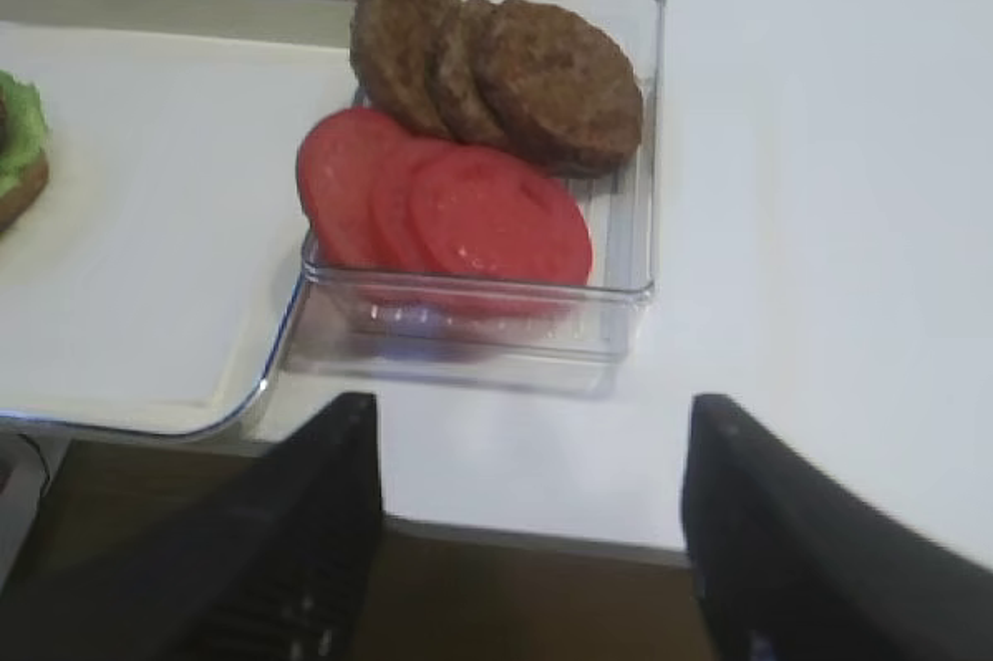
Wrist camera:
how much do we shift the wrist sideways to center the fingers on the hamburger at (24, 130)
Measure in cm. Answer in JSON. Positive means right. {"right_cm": -23.0}
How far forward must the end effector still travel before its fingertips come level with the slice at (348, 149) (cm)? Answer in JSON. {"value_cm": 21.7}
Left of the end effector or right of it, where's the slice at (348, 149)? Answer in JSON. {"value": "left"}
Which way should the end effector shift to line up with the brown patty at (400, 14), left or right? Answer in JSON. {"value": "left"}
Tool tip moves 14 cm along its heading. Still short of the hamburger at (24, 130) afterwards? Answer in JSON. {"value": true}
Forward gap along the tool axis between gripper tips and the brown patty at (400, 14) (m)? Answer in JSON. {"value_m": 0.288}
